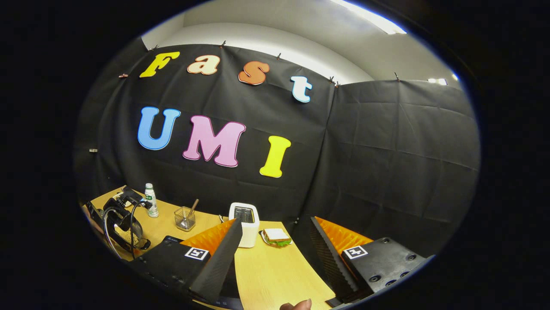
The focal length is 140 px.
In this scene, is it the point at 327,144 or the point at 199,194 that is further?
the point at 327,144

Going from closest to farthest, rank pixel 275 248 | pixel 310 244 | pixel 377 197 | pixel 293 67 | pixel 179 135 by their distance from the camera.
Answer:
pixel 275 248 → pixel 377 197 → pixel 179 135 → pixel 310 244 → pixel 293 67

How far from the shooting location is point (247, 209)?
1.976 feet

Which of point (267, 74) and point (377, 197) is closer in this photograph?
point (377, 197)

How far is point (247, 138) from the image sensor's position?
0.92m

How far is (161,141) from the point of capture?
0.70 meters

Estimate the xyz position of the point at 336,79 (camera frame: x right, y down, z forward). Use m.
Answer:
(0.709, -1.054, 1.256)

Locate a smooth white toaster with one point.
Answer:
(244, 224)

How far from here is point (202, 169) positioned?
0.81 m

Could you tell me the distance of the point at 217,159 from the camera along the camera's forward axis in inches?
33.38

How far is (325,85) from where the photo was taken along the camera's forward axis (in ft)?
3.85

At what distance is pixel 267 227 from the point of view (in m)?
0.69

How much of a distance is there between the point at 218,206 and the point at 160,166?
52.6 cm

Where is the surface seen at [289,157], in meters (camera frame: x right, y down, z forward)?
(0.100, -0.007, 1.027)

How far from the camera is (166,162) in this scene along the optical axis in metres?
0.72

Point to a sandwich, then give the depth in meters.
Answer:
[276, 236], 0.536 meters

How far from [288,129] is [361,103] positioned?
2.289ft

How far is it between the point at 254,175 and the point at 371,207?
0.82 metres

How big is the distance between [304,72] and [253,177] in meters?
1.19
